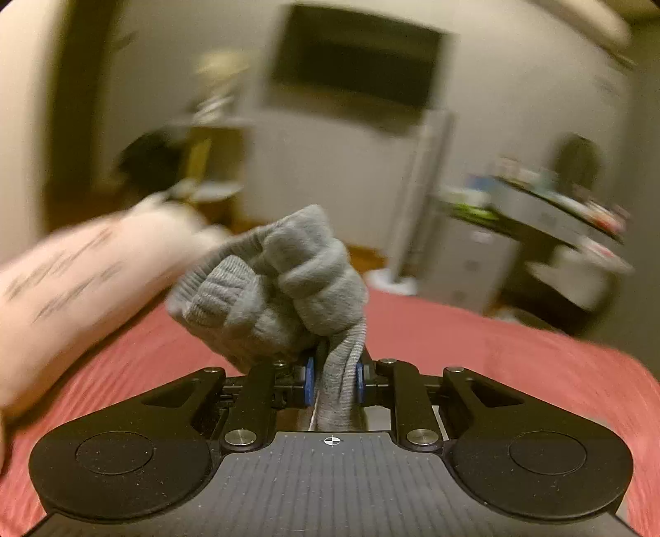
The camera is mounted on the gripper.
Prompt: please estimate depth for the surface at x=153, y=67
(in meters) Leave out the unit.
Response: 1.814

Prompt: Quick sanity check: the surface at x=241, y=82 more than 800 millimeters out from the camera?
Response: yes

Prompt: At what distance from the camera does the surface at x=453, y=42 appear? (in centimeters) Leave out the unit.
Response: 145.8

